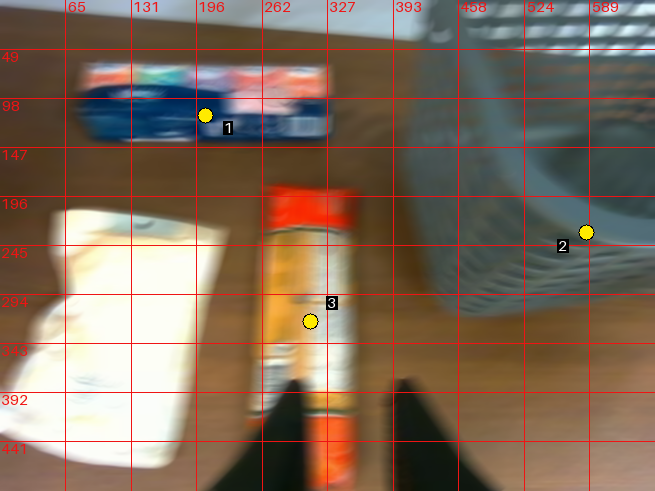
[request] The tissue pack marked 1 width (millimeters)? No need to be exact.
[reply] 84
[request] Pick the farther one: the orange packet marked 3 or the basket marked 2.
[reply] orange packet
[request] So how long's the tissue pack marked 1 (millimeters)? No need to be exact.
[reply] 263
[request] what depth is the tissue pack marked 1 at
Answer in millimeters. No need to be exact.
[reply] 488
